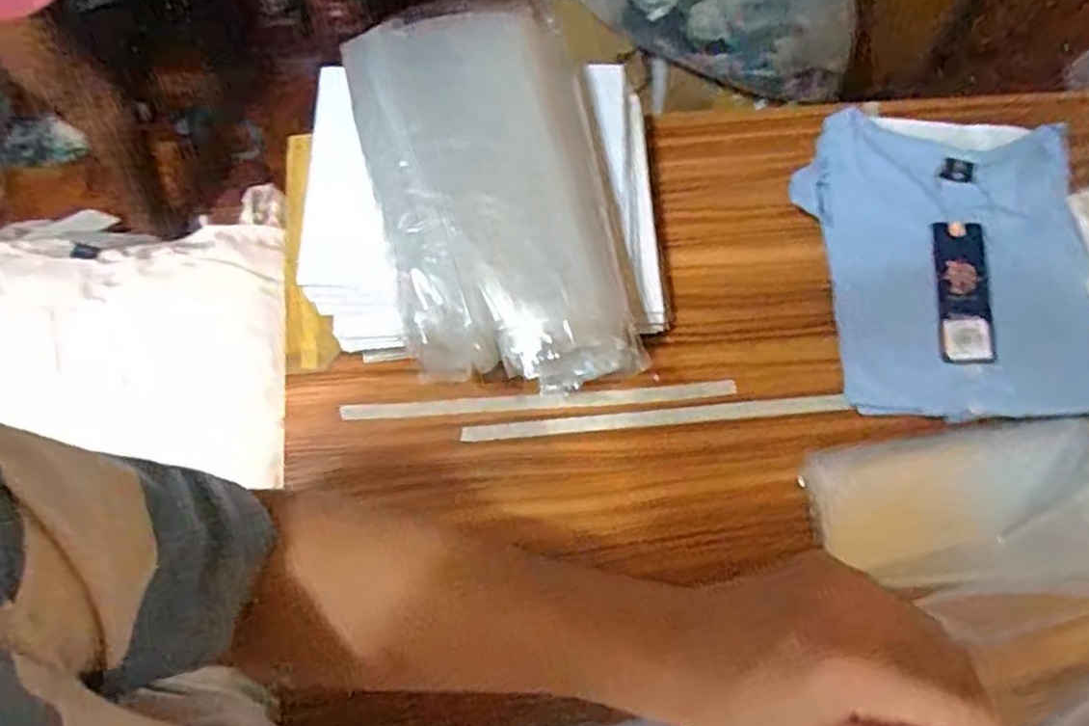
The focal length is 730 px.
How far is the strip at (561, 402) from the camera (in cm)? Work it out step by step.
Endpoints: (340, 416), (737, 392)
True size ≈ 32.4 cm
Size in pixels = √((737 − 340)² + (416 − 392)²) = 398 px
Depth = focal length × true size / size in pixels = 730 × 32.4 / 398 = 59.4 cm
